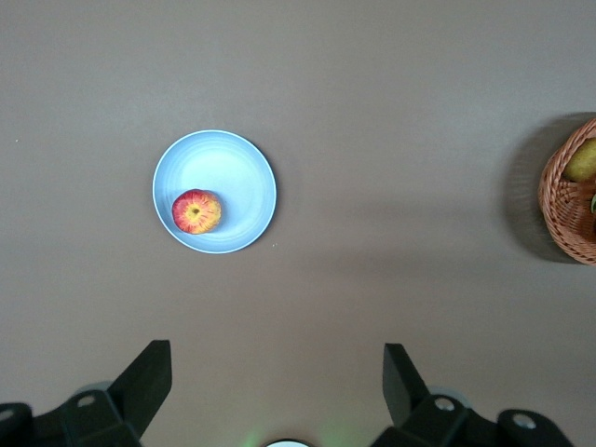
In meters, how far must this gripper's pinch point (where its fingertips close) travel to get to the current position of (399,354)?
0.057

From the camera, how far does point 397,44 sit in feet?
1.830

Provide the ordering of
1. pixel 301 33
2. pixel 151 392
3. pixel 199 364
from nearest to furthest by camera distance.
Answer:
pixel 151 392 → pixel 301 33 → pixel 199 364

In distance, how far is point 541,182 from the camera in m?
0.577

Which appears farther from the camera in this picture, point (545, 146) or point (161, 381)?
point (545, 146)

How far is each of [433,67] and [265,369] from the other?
1.940ft

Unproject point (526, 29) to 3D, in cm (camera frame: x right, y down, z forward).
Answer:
(34.9, -30.7, 55.4)

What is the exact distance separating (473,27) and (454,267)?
1.271 ft

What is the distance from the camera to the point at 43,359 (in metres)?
0.664

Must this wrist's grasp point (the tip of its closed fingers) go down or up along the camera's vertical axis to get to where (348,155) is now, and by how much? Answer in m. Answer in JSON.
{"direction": "up", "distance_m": 0.179}

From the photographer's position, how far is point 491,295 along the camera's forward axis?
63.8cm

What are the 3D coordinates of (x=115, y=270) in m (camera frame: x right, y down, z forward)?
(-0.325, 0.076, 0.630)

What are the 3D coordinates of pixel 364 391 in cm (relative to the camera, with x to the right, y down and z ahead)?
(11.9, 30.8, 67.4)

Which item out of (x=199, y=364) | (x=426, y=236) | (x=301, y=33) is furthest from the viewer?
(x=199, y=364)

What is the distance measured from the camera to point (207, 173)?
0.592 metres

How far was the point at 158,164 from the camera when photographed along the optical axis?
566 mm

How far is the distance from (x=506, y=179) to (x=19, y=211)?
2.707 feet

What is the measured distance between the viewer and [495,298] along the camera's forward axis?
0.640 m

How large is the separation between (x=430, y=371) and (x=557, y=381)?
0.241 metres

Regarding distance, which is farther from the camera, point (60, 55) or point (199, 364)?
point (199, 364)

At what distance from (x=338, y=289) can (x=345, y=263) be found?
0.049 metres

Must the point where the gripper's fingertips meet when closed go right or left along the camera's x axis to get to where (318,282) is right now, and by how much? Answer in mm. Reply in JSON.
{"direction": "right", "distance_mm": 40}

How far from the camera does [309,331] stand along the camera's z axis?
25.64 inches

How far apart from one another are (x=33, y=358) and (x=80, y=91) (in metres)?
0.490

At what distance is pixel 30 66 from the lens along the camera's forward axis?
565 millimetres

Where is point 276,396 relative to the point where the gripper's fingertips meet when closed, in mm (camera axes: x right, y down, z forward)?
(-36, 256, 513)
